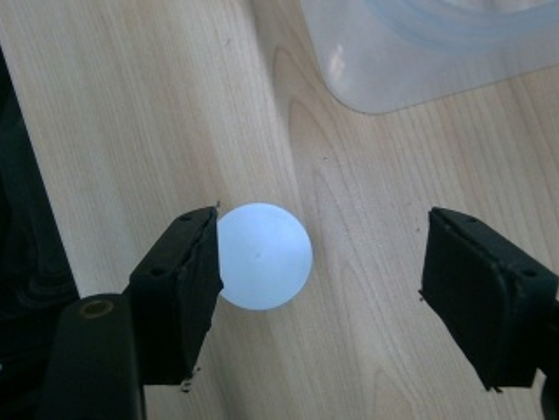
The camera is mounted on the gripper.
Q1. the depth at pixel x=385, y=254 (millimeters)?
A1. 198 mm

Q2. How much distance separates the camera from pixel x=320, y=310 (millimeters)?
A2. 197 mm

Q3. What's the z-distance of pixel x=404, y=249 from the camera (millimeters)?
A3. 199 mm

Q4. How far back from the lens is pixel x=470, y=317 (millimeters)?
A4. 78 mm

Q5. What is the depth value of pixel x=357, y=221 (millimeters)?
A5. 198 mm

